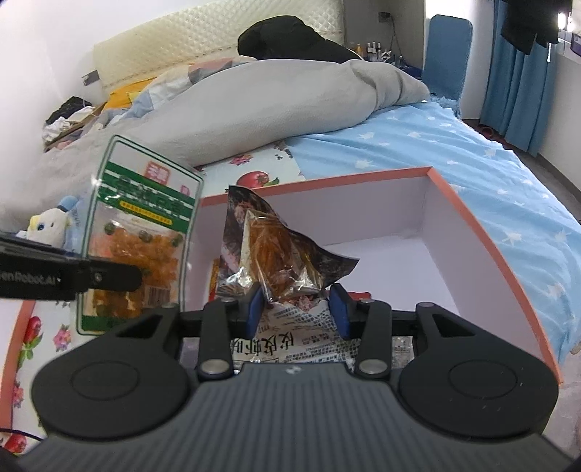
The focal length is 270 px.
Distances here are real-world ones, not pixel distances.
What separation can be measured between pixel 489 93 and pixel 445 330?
2.454 m

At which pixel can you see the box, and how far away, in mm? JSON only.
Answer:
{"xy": [483, 232], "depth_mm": 227}

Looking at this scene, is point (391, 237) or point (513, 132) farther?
point (513, 132)

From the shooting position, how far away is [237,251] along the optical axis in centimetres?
16.1

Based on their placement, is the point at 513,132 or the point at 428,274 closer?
the point at 428,274

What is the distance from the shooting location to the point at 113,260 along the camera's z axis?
0.156m

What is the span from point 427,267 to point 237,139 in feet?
1.597

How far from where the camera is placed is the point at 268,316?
13.3 cm

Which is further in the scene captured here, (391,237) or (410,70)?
(410,70)

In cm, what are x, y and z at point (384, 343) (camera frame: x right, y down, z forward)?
(2.5, 3.3, 6.7)

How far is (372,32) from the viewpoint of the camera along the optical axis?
158.9 cm

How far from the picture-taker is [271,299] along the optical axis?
0.135 metres

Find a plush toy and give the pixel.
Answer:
(47,225)

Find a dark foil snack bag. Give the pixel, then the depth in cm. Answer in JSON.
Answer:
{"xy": [275, 250], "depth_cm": 15.1}

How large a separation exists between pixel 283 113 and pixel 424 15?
4.888ft

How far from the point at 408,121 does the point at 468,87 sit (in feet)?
5.223

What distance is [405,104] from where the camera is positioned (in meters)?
0.781

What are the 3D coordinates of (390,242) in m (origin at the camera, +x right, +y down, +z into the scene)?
(0.143, 0.027, 0.385)

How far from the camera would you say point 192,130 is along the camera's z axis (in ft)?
1.935

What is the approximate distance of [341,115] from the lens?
0.655m
